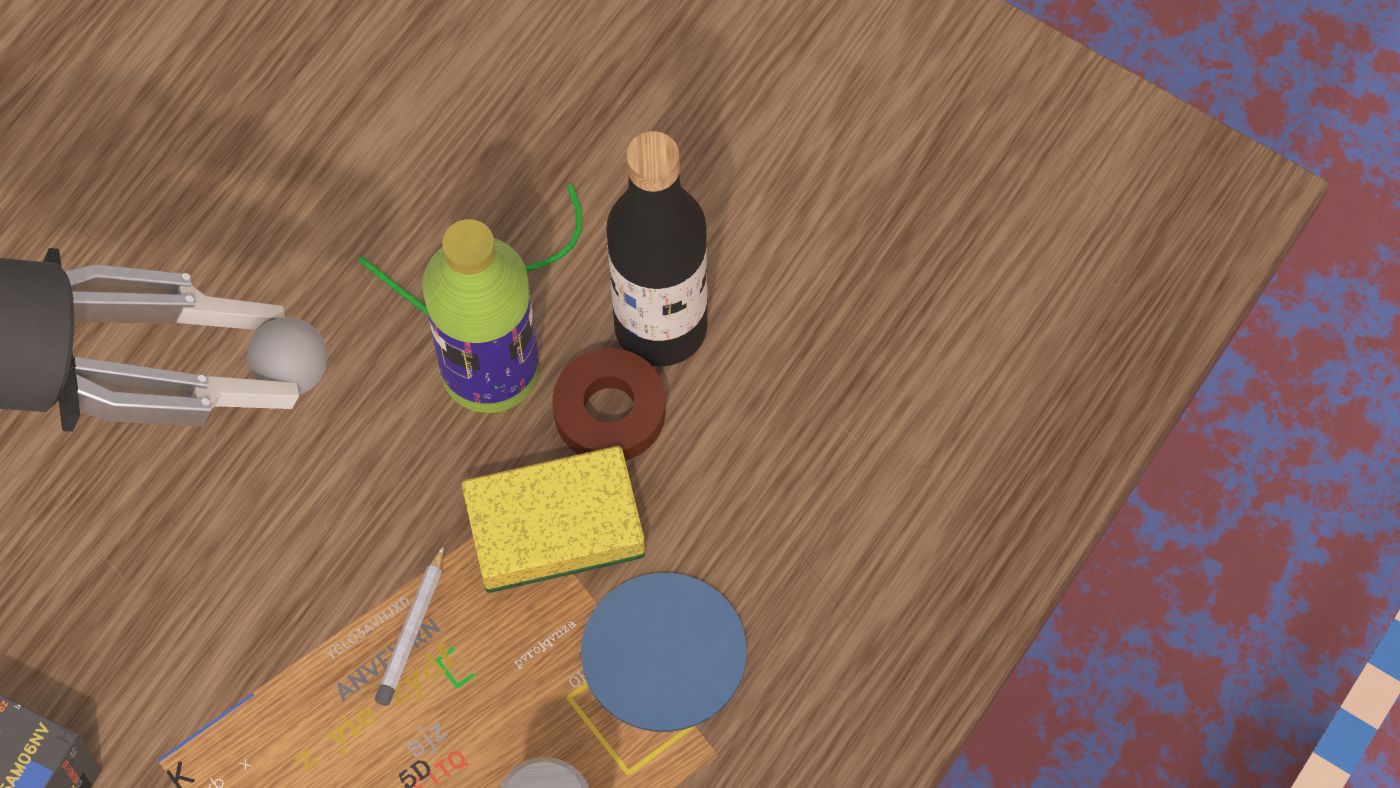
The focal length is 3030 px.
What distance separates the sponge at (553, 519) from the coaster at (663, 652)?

About 0.11m.

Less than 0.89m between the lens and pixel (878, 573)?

no

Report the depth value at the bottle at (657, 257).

That's 1.80m.

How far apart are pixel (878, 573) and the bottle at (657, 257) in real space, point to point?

Roughly 0.25m in a straight line.

